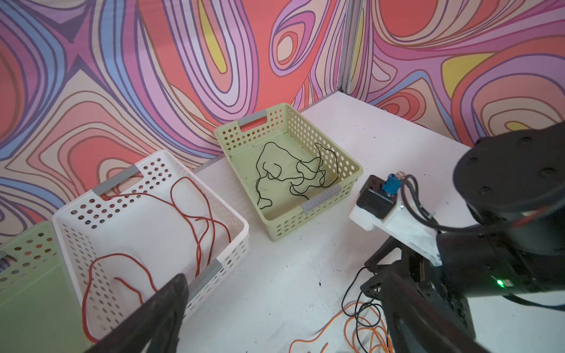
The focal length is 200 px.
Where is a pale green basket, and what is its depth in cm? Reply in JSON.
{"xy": [285, 128], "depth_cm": 57.9}
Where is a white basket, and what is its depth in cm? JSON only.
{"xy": [146, 231], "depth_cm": 40.2}
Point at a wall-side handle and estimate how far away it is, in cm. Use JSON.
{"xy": [130, 171], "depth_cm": 40.9}
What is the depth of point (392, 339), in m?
0.086
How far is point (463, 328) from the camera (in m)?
0.171
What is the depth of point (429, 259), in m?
0.193
